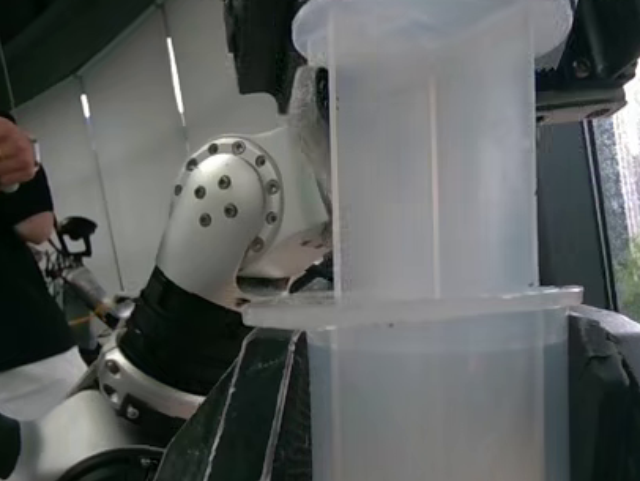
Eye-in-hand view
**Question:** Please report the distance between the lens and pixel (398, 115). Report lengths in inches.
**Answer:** Roughly 3.5 in

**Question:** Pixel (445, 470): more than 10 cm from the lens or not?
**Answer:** No

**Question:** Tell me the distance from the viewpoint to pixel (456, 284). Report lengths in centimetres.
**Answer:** Roughly 8.6 cm

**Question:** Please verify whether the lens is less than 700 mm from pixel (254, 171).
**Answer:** Yes

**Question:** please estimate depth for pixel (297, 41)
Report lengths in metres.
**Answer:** Roughly 0.101 m

